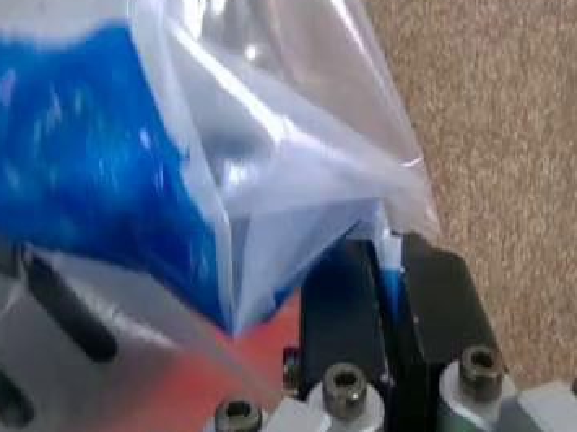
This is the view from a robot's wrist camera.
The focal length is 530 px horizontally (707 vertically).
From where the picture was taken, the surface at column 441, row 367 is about 90 millimetres away.
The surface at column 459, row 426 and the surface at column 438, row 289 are 27 millimetres apart.
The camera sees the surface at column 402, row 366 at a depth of 96 millimetres.
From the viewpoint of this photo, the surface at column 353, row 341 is 98 millimetres away.
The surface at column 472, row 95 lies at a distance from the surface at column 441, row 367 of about 301 millimetres.
